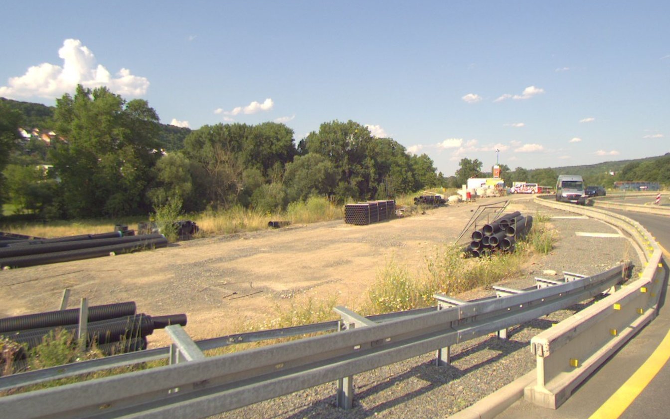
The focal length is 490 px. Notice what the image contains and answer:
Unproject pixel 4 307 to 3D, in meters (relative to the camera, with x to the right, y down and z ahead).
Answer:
(-7.12, 2.03, 10.73)

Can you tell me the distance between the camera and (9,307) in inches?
424

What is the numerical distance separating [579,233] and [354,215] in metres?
11.7

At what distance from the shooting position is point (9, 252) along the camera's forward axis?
15.1 m

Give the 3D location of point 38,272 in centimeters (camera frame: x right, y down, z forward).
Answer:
(-857, 174, 1435)

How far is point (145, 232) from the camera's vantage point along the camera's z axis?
21.0 meters

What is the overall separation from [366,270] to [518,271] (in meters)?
4.44

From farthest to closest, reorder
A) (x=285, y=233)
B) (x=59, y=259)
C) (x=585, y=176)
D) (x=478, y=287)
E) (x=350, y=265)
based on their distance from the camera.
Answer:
(x=585, y=176) > (x=285, y=233) > (x=59, y=259) > (x=350, y=265) > (x=478, y=287)

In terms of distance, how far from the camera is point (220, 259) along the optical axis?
1577cm

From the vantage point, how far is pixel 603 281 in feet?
26.5

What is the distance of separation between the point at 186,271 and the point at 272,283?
10.2 ft

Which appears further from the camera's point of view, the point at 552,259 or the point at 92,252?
the point at 92,252

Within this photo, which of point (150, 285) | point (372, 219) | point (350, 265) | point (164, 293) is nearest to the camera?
point (164, 293)

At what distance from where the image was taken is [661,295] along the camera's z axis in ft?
24.0

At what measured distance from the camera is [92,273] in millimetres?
13815

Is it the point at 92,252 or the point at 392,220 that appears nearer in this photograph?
the point at 92,252

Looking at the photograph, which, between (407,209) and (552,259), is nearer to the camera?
(552,259)

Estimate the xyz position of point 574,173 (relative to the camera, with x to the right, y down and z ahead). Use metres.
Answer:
(21.14, -3.08, 43.63)

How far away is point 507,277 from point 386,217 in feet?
64.7

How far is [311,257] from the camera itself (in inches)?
625

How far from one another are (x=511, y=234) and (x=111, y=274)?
11.8 meters

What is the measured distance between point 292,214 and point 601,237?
17541 millimetres

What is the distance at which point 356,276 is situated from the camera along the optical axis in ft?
42.3
